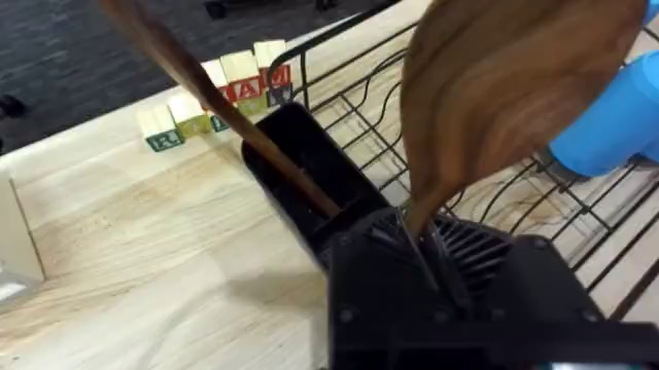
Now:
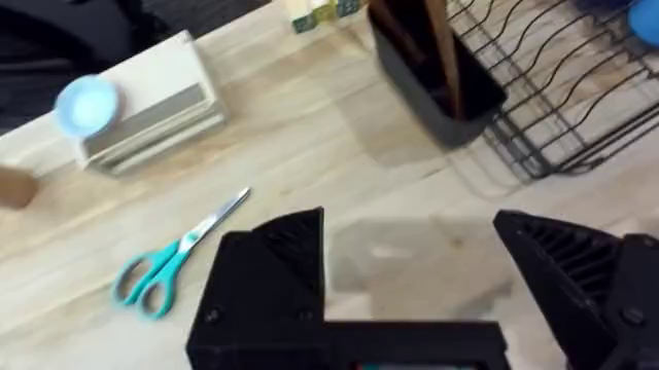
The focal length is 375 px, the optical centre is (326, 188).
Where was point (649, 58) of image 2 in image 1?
[575, 189]
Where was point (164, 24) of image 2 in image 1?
[24, 104]
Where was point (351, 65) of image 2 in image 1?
[232, 195]
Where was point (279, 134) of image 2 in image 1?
[120, 304]
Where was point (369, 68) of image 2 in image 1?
[255, 201]
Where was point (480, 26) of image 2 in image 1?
[392, 147]
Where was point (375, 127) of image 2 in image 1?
[267, 287]
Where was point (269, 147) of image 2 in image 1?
[102, 328]
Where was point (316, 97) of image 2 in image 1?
[181, 242]
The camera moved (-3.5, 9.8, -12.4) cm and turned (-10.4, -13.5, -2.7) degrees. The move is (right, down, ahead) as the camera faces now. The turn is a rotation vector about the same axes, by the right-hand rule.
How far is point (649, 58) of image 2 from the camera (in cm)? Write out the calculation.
Match in image 1: (575, 189)
Lens distortion: small
Without the rotation = (575, 189) rotated by (10.4, 13.5, 2.7) degrees = (736, 129)
Parallax in x = 736 - 649 = 87 px
Pixels from centre = 736 - 326 = 410 px
Depth = (focal length * move right - pixels from centre * move ahead) / parallax = (375 * (-3.5) - 410 * (-12.4)) / 87 = (-1312.5 - (-5084)) / 87 = 3771.5 / 87 = 43.4 cm
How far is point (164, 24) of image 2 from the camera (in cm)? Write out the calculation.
Match in image 1: (24, 104)
Lens distortion: small
Without the rotation = (24, 104) rotated by (10.4, 13.5, 2.7) degrees = (142, 35)
Parallax in x = 142 - 164 = -22 px
Pixels from centre = 142 - 326 = -184 px
Depth = (focal length * move right - pixels from centre * move ahead) / parallax = (375 * (-3.5) - (-184) * (-12.4)) / (-22) = (-1312.5 - 2281.6) / (-22) = -3594.1 / (-22) = 163.4 cm
